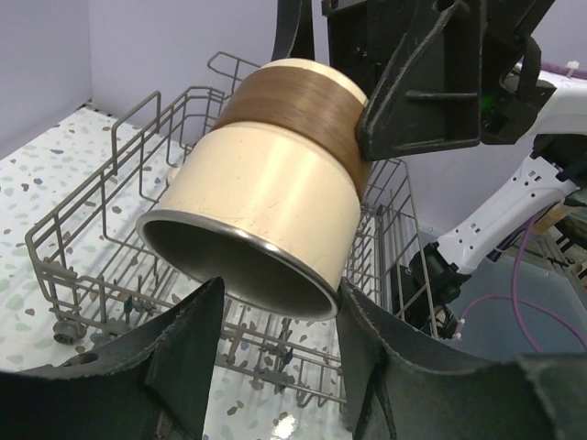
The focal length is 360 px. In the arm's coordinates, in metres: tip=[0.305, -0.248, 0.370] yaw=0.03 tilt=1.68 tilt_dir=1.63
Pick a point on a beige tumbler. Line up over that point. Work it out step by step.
Beige tumbler: at (260, 210)
Where the gripper would land: (279, 281)
Gap right in the picture ≈ -0.019 m
Gap up in the picture ≈ -0.013 m (measured parallel to the ground, though from here the point appears above the landing spot)
Picture right, in the arm's axes = (cos(yaw), sin(yaw)) = (cos(0.03), sin(0.03)) = (1.000, 0.030)
Picture up, in the arm's axes = (-sin(yaw), cos(yaw)) = (-0.030, 1.000)
Move = gap right × picture right + gap up × picture up = -0.019 × (1.000, 0.030) + (-0.013) × (-0.030, 1.000) = (-0.019, -0.014) m
Target = tip + move = (0.305, -0.248) + (-0.019, -0.014) = (0.286, -0.262) m
Length of the move = √((-0.019)² + (-0.014)²) = 0.024 m
Already lined up (within 0.02 m)? 0.024 ≥ 0.02, so no
